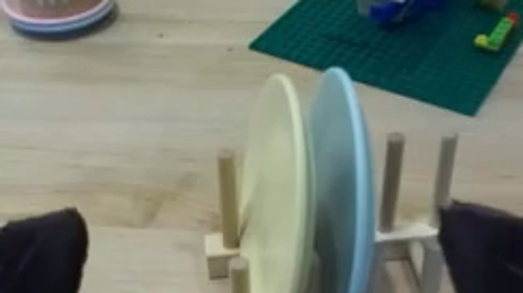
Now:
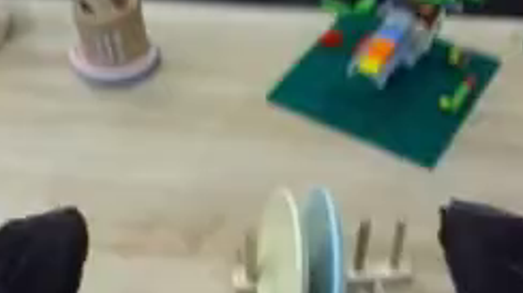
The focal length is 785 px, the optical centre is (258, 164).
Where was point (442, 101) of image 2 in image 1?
[478, 39]
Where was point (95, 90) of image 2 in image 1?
[33, 43]
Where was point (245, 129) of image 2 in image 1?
[223, 81]
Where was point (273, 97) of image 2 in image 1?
[258, 46]
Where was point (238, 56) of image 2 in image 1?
[215, 7]
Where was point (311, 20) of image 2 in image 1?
out of view
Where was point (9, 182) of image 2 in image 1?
out of view
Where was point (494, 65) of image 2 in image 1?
out of view
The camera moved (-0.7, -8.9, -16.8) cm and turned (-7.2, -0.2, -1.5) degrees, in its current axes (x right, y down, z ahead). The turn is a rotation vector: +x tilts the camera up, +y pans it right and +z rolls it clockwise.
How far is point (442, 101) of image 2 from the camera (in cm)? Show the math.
Same point in image 1: (478, 39)
Lens distortion: small
Without the rotation = (478, 39) rotated by (7.2, 0.2, 1.5) degrees = (492, -59)
Parallax in y = -59 − 101 = -160 px
Pixels from centre = -59 − 164 = -223 px
Depth = (focal length × move down − pixels from centre × move ahead) ÷ parallax = (785 × (-8.9) − (-223) × (-16.8)) ÷ (-160) = (-6986.5 − 3746.4) ÷ (-160) = -10732.9 ÷ (-160) = 67.1 cm
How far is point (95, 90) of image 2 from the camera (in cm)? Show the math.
Same point in image 1: (33, 43)
Lens distortion: small
Without the rotation = (33, 43) rotated by (7.2, 0.2, 1.5) degrees = (34, -66)
Parallax in y = -66 − 90 = -156 px
Pixels from centre = -66 − 164 = -230 px
Depth = (focal length × move down − pixels from centre × move ahead) ÷ parallax = (785 × (-8.9) − (-230) × (-16.8)) ÷ (-156) = (-6986.5 − 3864) ÷ (-156) = -10850.5 ÷ (-156) = 69.6 cm
